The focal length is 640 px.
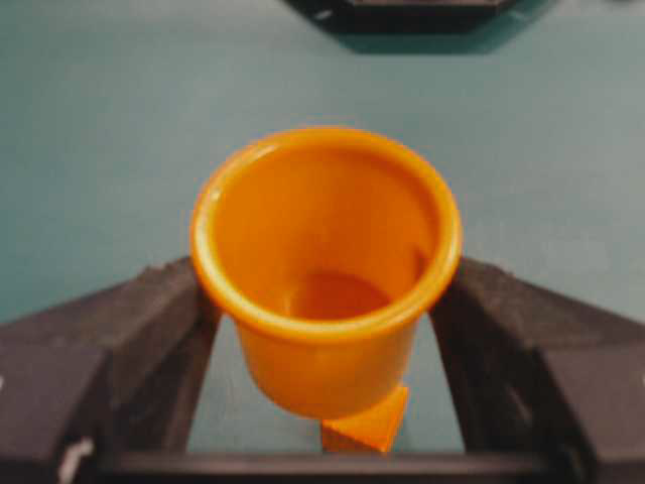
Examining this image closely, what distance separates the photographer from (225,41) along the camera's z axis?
0.409 m

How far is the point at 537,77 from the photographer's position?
375mm

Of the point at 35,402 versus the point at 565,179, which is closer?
the point at 35,402

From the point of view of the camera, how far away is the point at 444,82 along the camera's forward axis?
0.375m

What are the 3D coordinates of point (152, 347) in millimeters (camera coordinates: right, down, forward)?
(-28, 20, 115)

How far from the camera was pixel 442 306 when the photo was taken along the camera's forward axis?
14.6 centimetres

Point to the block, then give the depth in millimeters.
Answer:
(369, 424), 203 millimeters

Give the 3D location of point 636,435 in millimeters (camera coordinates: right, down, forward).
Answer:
(44, 27, 87)

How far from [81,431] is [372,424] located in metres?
0.129

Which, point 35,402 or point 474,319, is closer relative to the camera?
point 35,402

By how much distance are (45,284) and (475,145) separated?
0.228 meters

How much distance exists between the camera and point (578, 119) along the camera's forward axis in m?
0.352

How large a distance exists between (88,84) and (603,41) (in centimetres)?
31.7

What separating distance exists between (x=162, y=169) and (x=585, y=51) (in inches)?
10.27

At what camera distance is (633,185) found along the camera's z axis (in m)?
0.321

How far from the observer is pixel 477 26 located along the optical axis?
401 mm

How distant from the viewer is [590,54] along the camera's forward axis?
1.265 ft

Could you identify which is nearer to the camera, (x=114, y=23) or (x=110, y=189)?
(x=110, y=189)
